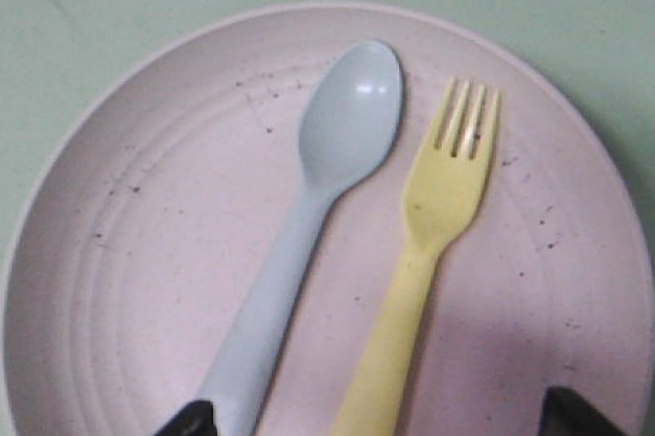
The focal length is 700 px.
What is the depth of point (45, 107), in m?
0.258
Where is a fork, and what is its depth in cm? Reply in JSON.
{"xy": [448, 177], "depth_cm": 23.4}
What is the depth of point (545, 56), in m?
0.246
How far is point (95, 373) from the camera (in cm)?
22.7
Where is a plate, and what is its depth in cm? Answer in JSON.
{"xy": [156, 207], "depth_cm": 24.3}
